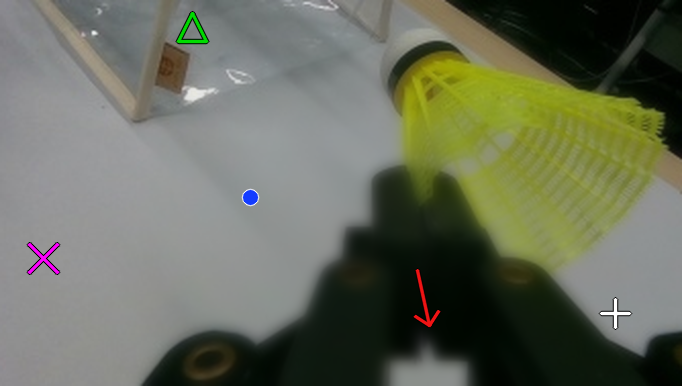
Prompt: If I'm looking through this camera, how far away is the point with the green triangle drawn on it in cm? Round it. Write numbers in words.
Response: Thirty-nine centimetres.

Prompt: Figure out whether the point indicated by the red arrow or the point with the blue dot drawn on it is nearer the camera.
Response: The point indicated by the red arrow.

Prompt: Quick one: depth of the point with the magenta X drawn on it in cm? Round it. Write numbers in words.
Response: Twenty-five centimetres.

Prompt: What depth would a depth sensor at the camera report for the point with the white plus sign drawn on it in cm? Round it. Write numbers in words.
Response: Twenty-eight centimetres.

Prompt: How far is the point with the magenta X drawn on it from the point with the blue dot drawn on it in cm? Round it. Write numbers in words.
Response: Eleven centimetres.

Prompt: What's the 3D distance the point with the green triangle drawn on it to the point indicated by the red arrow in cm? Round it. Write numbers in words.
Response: Thirty-eight centimetres.

